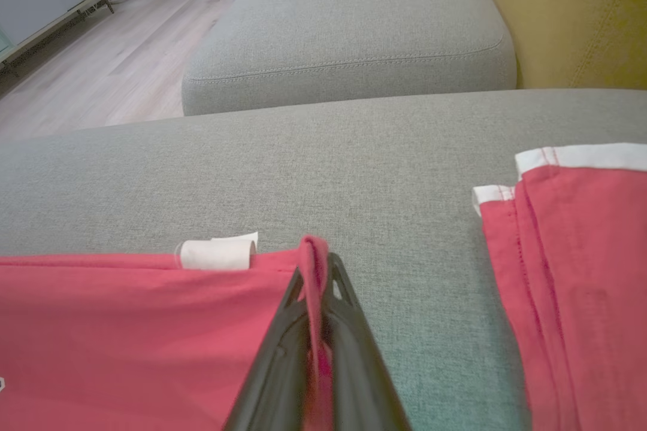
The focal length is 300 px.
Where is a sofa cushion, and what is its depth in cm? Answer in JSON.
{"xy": [290, 51], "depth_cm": 46.3}
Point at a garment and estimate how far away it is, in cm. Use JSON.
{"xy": [591, 228], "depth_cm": 12.5}
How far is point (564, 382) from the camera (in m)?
0.10
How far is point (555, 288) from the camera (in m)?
0.12
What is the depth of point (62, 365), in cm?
15.4
